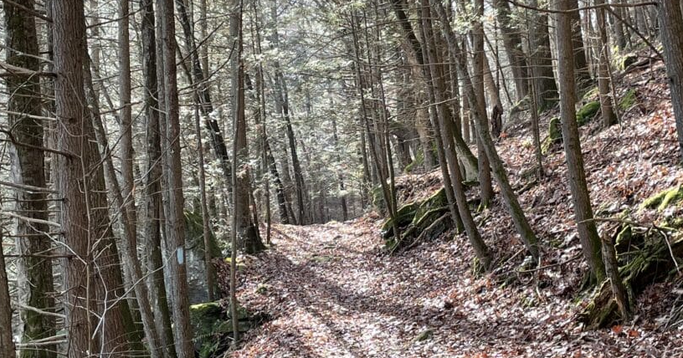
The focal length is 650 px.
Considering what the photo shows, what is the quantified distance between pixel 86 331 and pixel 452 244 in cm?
1012

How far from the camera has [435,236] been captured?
613 inches

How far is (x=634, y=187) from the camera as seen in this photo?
971 centimetres

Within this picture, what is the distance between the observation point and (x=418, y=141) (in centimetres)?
2872

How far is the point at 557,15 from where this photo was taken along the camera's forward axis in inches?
323

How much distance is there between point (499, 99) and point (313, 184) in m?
23.5

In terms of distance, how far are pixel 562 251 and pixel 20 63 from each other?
25.5 feet

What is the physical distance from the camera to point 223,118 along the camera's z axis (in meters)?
20.2

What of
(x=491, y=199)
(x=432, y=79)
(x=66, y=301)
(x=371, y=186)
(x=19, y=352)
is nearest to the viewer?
(x=66, y=301)

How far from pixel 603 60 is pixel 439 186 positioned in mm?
6503

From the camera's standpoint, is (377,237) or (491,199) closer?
(491,199)

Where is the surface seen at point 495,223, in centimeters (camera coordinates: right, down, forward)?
(306, 88, 1290)

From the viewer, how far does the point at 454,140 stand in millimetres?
14137

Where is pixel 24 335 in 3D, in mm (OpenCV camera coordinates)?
(-3634, 1798, 7398)

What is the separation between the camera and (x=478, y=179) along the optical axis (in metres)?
15.2

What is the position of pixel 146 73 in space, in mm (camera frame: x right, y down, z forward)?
(-2160, -1170, 7066)

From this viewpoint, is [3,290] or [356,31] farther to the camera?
[356,31]

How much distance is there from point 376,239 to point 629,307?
40.8ft

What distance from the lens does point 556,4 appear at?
316 inches

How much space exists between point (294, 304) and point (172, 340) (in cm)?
493

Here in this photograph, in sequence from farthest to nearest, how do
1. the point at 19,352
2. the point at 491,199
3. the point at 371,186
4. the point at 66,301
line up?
the point at 371,186 → the point at 491,199 → the point at 19,352 → the point at 66,301

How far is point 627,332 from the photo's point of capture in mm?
7293

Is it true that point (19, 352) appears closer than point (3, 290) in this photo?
No
